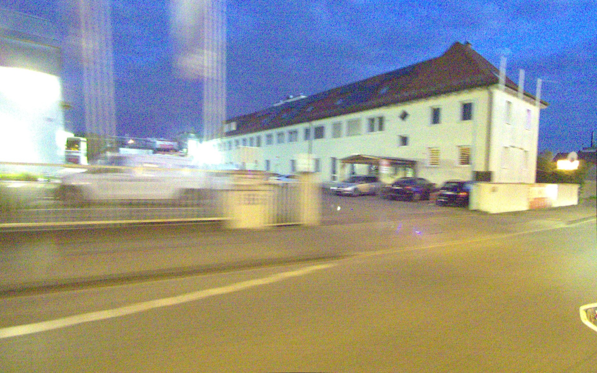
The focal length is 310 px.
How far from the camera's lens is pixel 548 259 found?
262 inches

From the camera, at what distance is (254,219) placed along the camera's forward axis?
8022 millimetres

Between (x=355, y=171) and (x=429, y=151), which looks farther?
(x=355, y=171)

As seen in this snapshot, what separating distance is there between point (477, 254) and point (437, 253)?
886 mm

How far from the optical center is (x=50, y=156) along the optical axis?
26.4 meters

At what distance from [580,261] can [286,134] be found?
110 ft

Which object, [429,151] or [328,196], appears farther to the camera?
[429,151]

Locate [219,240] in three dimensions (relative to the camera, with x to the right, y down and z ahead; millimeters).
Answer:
(-1826, 1116, 6918)

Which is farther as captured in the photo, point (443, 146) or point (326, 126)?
point (326, 126)

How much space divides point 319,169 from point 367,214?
22.1 meters

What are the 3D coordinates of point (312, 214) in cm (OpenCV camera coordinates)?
(34, 73, 897)

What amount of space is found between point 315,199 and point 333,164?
76.6ft

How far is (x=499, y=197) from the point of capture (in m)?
15.1

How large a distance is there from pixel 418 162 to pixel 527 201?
311 inches

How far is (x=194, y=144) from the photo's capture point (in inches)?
2431

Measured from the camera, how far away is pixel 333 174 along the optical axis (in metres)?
32.0

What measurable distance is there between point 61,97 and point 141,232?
91.9 ft

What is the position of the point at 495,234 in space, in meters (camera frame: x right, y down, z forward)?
(6.30, 1.42, 9.88)

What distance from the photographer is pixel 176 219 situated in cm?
836

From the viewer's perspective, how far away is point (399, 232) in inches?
353

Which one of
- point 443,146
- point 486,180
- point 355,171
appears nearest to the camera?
point 486,180

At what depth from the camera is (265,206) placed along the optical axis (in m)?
8.20

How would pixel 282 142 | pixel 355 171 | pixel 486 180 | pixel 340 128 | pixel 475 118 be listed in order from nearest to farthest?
1. pixel 486 180
2. pixel 475 118
3. pixel 355 171
4. pixel 340 128
5. pixel 282 142
